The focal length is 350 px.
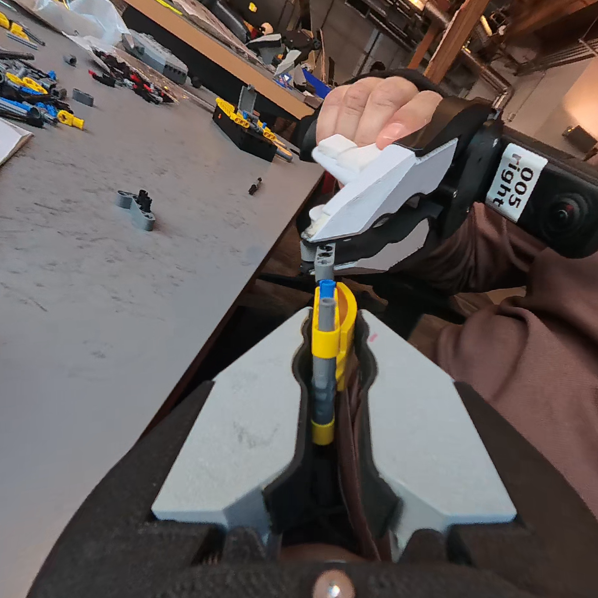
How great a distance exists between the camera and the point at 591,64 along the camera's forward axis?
4.466m

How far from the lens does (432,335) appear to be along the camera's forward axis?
5.015 ft

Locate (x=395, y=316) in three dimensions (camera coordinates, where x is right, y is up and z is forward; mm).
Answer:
(147, -31, 514)

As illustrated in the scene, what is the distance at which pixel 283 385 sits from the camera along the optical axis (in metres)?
0.091

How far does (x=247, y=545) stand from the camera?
0.054 meters

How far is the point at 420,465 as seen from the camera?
66 millimetres

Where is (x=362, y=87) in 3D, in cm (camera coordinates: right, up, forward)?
(4.2, 12.6, 23.5)

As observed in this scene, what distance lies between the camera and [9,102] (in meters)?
0.289

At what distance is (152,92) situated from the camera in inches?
20.53

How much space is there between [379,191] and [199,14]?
0.866 meters

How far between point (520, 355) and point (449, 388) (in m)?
0.193

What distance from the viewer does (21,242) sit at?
18.1 cm

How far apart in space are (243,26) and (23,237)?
41.79 inches

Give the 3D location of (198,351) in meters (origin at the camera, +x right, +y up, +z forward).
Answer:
(-0.046, -0.027, 0.172)

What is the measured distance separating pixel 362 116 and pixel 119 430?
0.700 feet

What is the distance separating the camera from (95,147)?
30.7 centimetres

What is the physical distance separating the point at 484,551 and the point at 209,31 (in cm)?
103.5

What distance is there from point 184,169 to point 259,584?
14.62 inches
